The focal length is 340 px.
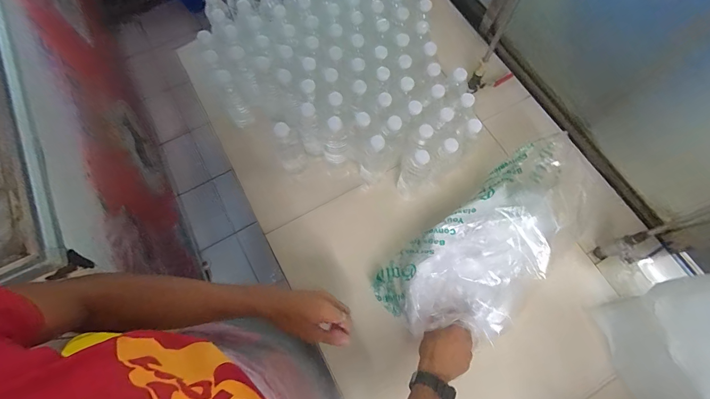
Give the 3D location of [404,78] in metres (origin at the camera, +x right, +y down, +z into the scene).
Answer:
(0.099, -0.245, 0.682)

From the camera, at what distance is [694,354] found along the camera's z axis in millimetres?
483

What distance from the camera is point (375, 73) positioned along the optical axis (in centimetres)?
70.0

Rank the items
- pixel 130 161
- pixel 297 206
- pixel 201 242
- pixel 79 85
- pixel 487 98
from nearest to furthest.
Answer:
1. pixel 297 206
2. pixel 487 98
3. pixel 79 85
4. pixel 130 161
5. pixel 201 242

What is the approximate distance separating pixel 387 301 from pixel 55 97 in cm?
118.4

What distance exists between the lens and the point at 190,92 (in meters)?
1.672

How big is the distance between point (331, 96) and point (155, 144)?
133.3cm

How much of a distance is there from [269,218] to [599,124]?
2.660 feet

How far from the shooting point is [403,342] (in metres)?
0.720

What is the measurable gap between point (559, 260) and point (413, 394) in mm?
408

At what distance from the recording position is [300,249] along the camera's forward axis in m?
0.781

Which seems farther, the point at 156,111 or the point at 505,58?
the point at 156,111

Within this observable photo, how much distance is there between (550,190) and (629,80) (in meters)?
0.326

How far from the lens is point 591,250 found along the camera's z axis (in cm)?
75.0

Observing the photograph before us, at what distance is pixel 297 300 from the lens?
0.515 m

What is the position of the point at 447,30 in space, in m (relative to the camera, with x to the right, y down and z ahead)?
(0.241, -0.441, 0.881)

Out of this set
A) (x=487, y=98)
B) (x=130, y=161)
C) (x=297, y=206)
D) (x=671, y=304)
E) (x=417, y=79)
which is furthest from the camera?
(x=130, y=161)

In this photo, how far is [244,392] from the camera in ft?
1.174

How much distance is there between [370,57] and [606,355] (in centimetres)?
76.2

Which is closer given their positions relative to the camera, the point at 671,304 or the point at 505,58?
the point at 671,304

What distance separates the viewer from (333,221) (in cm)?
79.0

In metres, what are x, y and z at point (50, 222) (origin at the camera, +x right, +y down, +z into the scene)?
(-0.711, 0.054, 0.787)

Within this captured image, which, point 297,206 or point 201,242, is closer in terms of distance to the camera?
point 297,206
